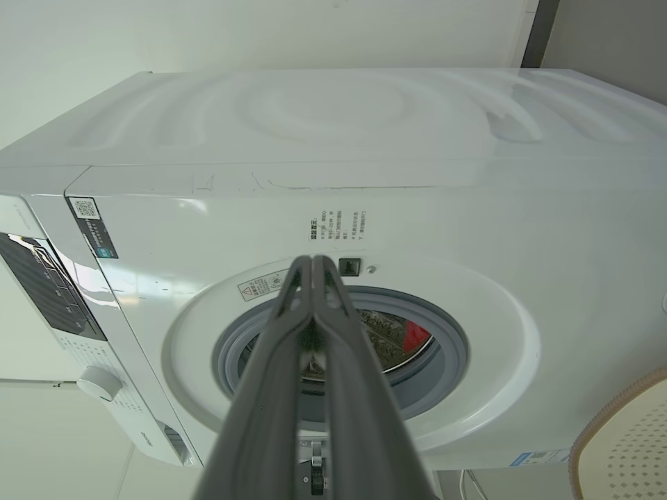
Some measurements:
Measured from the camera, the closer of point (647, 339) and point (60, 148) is point (60, 148).
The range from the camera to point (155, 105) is 18.4 inches.
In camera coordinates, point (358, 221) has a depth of 11.8 inches.
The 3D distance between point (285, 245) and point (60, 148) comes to 10.3 inches.
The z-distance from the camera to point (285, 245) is 12.2 inches.
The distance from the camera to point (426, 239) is 12.5 inches.
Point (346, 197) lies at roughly 11.2 inches from the camera.
